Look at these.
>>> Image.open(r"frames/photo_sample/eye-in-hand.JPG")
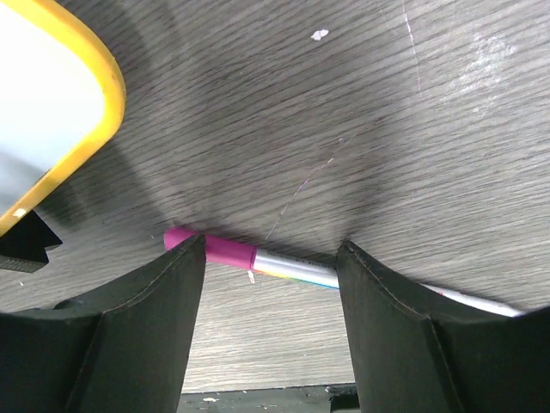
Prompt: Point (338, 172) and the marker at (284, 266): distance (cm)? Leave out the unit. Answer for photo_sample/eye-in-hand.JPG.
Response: 5.3

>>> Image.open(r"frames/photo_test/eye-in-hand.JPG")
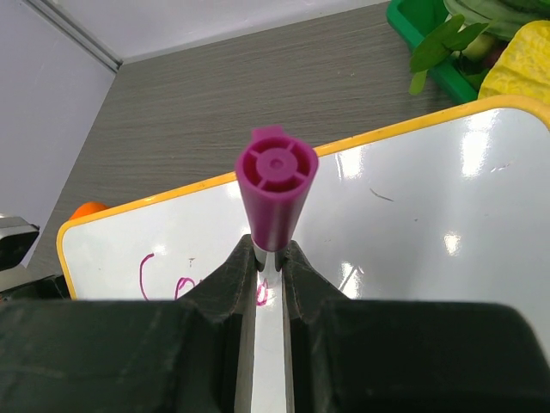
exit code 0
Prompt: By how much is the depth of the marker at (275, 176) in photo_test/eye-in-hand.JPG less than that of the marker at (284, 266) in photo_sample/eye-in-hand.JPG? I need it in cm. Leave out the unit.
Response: 9.8

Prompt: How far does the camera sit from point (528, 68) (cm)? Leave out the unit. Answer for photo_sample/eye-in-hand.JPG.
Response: 10.2

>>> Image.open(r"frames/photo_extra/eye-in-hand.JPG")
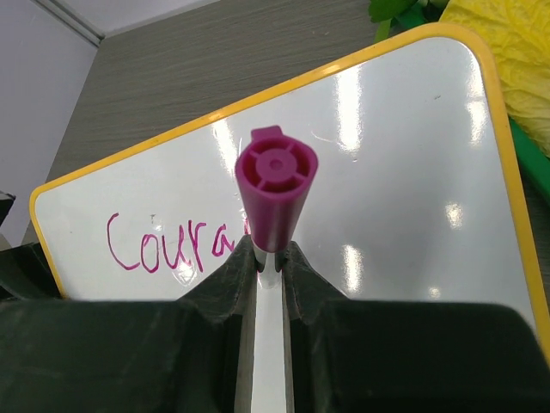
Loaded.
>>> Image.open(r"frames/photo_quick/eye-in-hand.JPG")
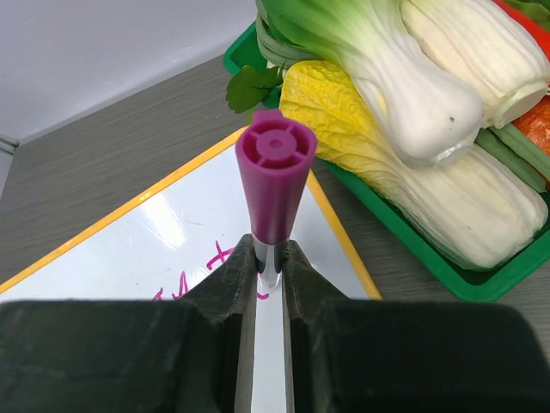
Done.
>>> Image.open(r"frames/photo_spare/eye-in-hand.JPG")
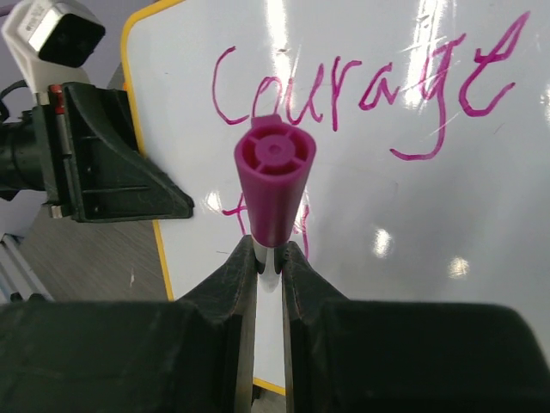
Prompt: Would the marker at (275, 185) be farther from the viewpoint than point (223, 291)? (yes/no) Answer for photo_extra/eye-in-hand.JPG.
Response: no

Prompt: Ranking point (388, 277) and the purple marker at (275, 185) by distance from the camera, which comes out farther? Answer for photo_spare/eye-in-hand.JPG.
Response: point (388, 277)

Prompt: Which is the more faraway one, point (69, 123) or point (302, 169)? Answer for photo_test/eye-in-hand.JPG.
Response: point (69, 123)

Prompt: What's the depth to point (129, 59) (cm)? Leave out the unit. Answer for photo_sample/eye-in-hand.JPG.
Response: 12.4

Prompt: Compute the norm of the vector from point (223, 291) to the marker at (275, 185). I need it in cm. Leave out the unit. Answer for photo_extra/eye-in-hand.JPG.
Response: 3.9

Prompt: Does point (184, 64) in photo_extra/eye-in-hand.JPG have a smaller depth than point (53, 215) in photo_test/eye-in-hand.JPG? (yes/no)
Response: yes

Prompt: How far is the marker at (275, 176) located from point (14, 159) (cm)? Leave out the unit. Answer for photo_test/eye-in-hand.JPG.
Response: 74.7

